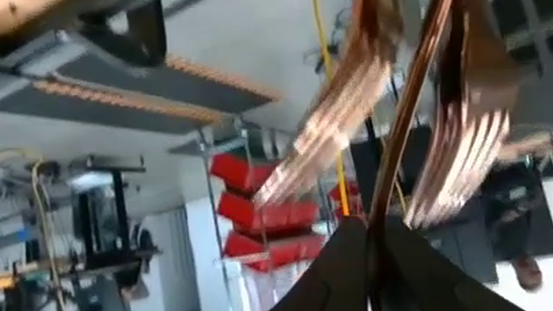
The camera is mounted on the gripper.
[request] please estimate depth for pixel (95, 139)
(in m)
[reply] 3.509 meters
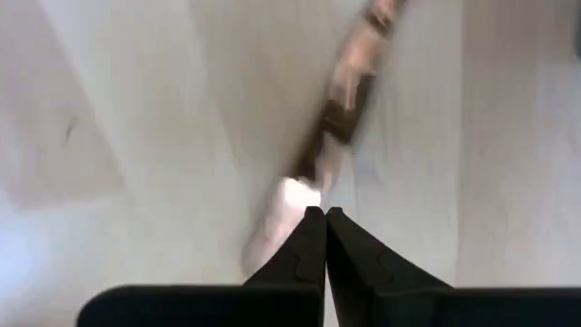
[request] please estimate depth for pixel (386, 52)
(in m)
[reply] 0.116 meters
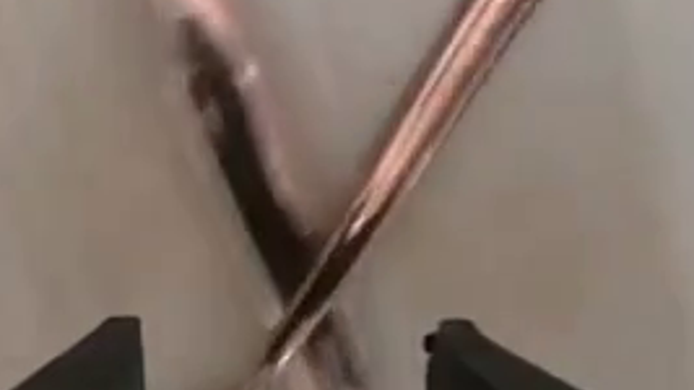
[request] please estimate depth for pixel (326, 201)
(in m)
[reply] 0.142 meters
